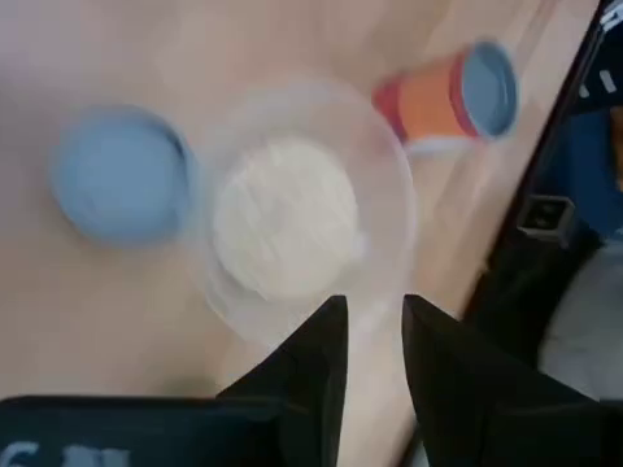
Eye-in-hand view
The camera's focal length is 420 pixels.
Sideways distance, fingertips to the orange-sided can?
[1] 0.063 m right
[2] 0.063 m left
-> [1]
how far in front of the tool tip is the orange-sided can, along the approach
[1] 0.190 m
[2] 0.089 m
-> [1]
